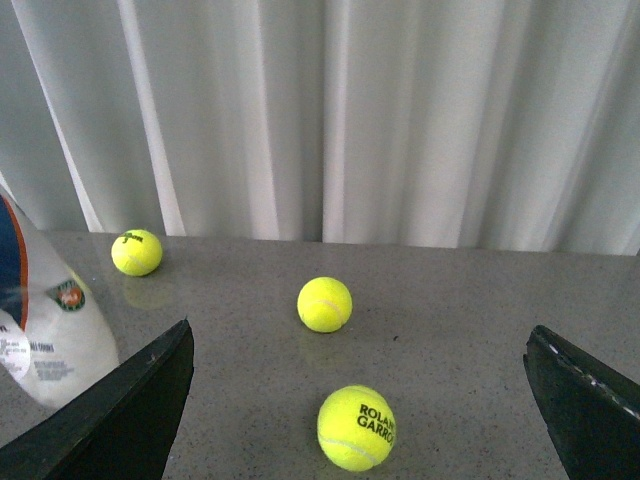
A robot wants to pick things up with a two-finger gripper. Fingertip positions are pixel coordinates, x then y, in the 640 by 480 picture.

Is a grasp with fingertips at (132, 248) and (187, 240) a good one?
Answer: No

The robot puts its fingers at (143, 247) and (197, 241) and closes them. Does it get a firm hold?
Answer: No

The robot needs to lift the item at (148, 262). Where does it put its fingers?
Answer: [[109, 263], [165, 244]]

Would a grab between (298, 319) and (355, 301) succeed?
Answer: Yes

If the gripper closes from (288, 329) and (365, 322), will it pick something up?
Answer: No

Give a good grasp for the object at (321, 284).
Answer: [[290, 311], [359, 309]]

